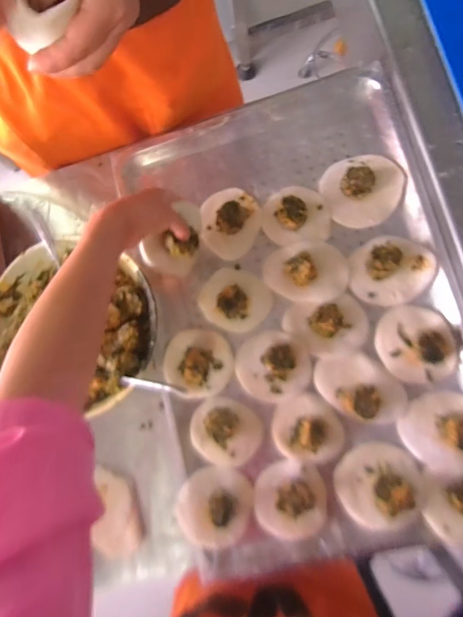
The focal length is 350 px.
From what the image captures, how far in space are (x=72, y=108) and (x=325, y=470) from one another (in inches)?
21.39

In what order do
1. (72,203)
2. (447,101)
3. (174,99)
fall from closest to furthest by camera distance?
1. (447,101)
2. (174,99)
3. (72,203)

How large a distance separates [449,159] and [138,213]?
0.364m

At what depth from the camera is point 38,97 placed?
0.399 m

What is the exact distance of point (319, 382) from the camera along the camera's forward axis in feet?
1.433

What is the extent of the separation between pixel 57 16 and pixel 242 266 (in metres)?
0.304

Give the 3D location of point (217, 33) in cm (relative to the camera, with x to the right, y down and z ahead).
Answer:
(-1.8, -36.4, 46.1)

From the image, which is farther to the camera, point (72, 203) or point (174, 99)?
point (72, 203)

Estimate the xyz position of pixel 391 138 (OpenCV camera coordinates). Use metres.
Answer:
(0.206, -0.219, 0.449)

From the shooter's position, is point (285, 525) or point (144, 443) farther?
point (144, 443)

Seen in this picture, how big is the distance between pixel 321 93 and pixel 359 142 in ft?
0.268

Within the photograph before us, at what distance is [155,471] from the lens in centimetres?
47.1

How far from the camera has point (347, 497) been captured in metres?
0.418

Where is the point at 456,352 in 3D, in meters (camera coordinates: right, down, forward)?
(0.268, 0.053, 0.415)

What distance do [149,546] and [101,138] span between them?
1.879 ft

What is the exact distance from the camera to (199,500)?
0.430 m

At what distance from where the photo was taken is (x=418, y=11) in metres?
0.435

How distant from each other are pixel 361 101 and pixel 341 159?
0.250 ft

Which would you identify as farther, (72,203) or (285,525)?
(72,203)

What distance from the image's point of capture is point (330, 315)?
0.426m

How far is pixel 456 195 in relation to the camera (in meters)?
0.406

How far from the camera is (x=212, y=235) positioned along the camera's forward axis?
0.475 metres

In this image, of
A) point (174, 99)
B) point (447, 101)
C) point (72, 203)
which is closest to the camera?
point (447, 101)
